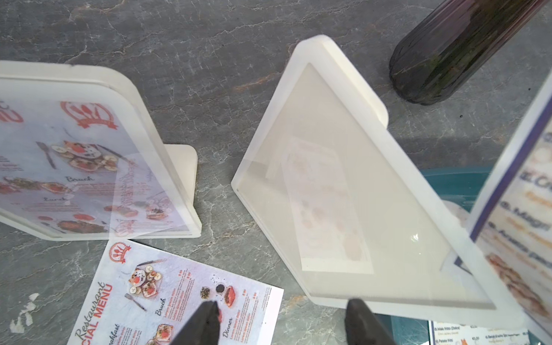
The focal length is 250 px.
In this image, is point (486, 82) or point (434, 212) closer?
point (434, 212)

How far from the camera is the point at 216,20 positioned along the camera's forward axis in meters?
0.36

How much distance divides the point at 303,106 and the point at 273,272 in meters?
0.21

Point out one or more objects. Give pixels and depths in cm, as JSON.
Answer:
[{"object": "dark ribbed vase", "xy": [458, 44], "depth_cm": 29.1}]

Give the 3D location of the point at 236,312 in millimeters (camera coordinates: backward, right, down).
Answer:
(-287, -45, 152)

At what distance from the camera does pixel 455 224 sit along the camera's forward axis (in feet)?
0.37

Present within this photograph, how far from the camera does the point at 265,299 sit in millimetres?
293

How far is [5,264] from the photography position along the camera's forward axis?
27.2cm

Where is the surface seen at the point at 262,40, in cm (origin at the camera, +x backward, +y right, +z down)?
(-36.7, -2.0, -18.0)

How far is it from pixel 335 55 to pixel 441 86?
0.963ft

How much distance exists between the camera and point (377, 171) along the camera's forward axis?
13.1cm

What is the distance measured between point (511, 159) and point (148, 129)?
0.16 metres

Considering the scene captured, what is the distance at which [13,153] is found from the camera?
5.70 inches

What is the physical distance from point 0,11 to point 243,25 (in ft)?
1.03

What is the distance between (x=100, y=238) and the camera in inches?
11.09

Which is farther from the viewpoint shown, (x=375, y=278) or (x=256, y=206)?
(x=256, y=206)

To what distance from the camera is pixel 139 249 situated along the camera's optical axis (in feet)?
0.95

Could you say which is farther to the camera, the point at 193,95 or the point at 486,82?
the point at 486,82
